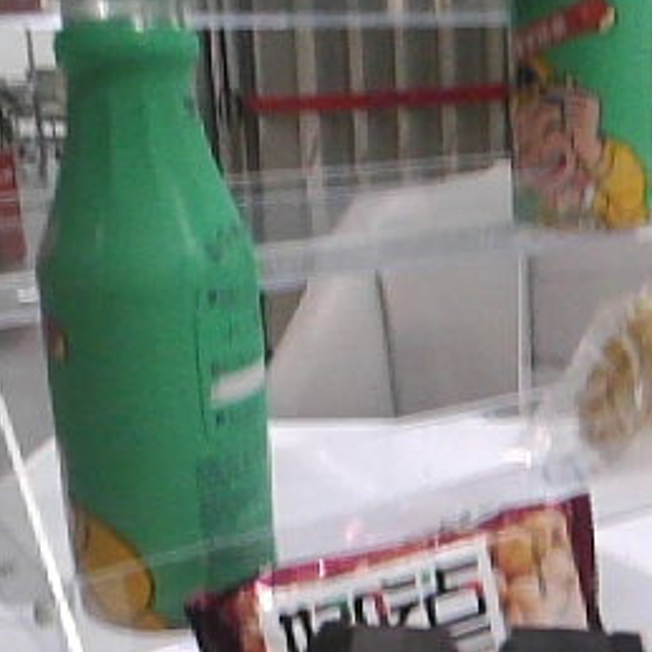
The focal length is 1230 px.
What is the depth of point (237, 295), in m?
0.375
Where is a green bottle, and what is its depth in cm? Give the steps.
Pixel: (144, 265)
Edge pixels: (42, 285), (254, 264)
Apparent span = √((254 - 42)² + (285 - 264)²) = 213 px
True span ≈ 6.2 cm
Depth = focal length · true span / apparent span = 1230 · 6.2 / 213 = 35.8 cm
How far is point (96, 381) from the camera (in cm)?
36.8
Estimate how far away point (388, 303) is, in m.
1.042
